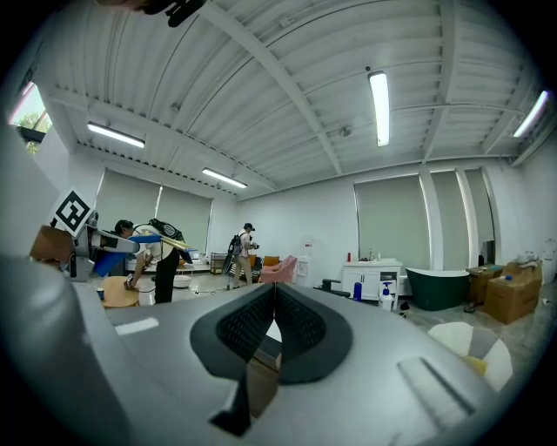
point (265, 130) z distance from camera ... 186.6 cm
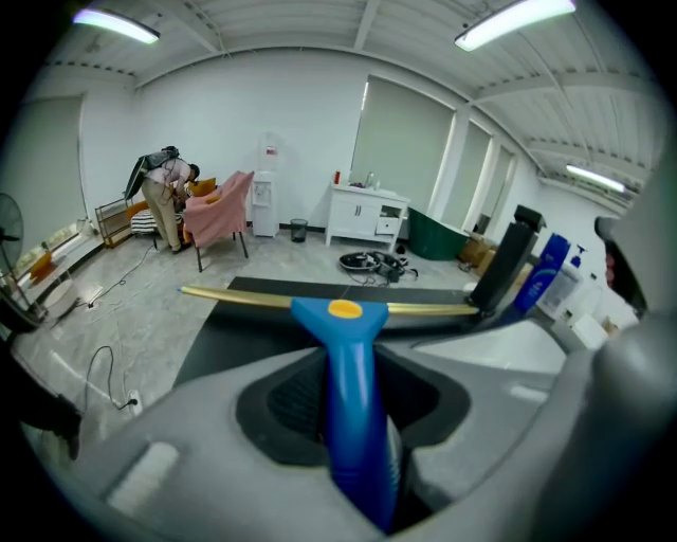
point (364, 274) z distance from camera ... 166.3 cm
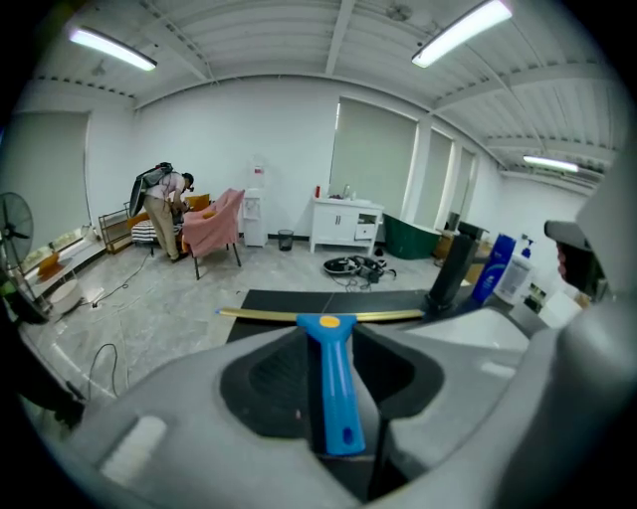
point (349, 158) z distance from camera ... 220.9 cm
